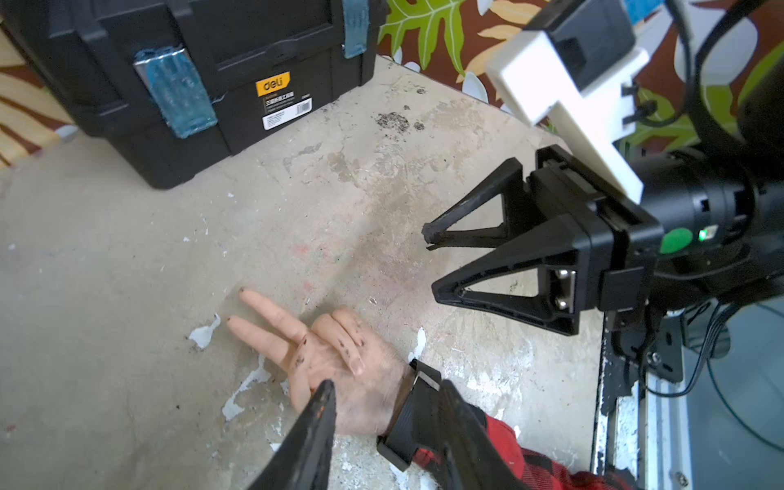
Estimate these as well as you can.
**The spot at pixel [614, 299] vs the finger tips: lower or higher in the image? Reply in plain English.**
The spot at pixel [614, 299] is higher in the image.

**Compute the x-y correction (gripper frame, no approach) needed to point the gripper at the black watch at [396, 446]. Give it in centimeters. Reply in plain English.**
To line the gripper up with the black watch at [396, 446] in its own frame, it should move 0.5 centimeters to the right and 13.0 centimeters down.

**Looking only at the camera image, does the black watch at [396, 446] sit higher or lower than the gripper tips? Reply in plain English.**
The black watch at [396, 446] is lower in the camera image.

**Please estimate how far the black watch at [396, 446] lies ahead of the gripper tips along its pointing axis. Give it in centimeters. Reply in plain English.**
In the gripper's forward direction, the gap from the tips to the black watch at [396, 446] measures 5.5 centimeters.

